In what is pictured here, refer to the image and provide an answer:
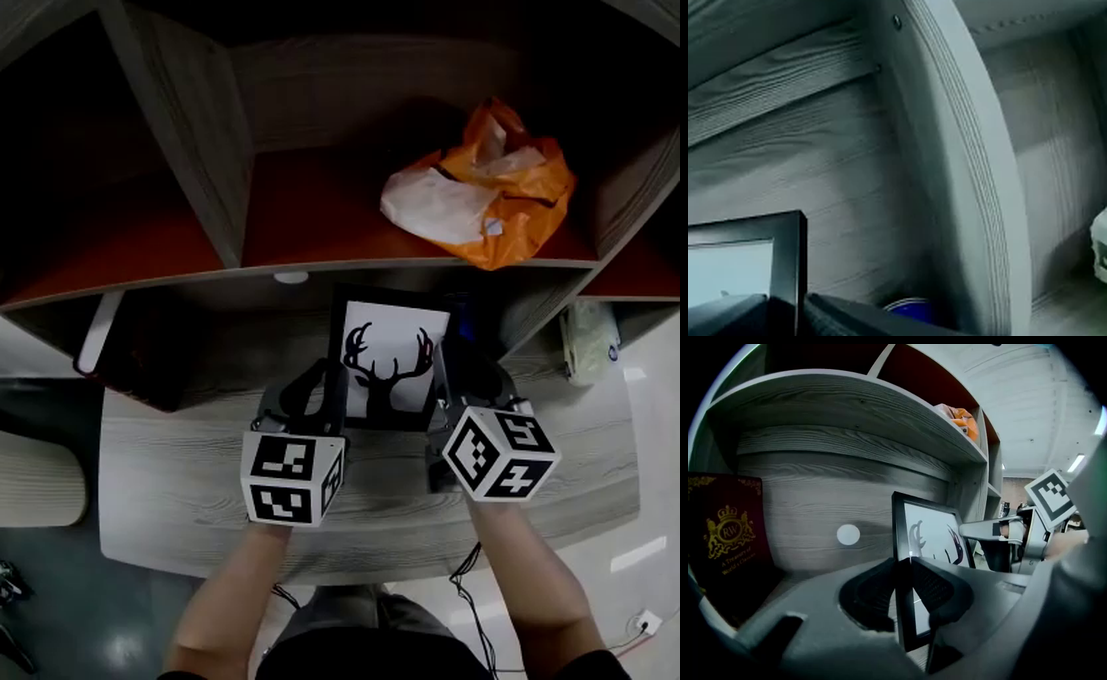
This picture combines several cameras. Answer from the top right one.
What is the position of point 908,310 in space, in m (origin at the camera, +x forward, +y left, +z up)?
(0.205, -0.018, -0.126)

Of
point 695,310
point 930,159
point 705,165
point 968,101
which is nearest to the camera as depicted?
point 695,310

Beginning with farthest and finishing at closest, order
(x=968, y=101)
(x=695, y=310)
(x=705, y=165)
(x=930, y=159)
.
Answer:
1. (x=705, y=165)
2. (x=930, y=159)
3. (x=968, y=101)
4. (x=695, y=310)

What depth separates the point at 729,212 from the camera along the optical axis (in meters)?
0.19

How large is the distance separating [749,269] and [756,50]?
18.3 cm

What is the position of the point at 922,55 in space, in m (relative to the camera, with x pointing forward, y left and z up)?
(0.116, -0.015, 0.053)

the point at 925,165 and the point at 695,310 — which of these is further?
the point at 925,165

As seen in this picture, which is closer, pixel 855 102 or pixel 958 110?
pixel 958 110

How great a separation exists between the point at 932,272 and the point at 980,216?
14.3 centimetres

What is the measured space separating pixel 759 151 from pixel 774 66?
0.08 meters

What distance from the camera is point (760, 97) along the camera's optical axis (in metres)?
0.18

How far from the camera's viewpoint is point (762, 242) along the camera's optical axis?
10.5cm

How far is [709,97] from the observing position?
0.17m

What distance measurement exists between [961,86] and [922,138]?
0.07 m

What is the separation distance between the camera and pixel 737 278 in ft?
0.31

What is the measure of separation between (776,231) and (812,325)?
5.1 centimetres

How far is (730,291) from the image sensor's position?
91 millimetres

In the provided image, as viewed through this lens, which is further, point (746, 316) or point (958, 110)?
point (958, 110)

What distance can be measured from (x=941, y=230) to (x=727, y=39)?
215 mm

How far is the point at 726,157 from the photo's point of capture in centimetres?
18.9

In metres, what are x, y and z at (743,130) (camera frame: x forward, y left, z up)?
(0.193, 0.143, 0.039)

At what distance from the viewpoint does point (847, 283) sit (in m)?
0.22

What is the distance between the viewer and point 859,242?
220 millimetres
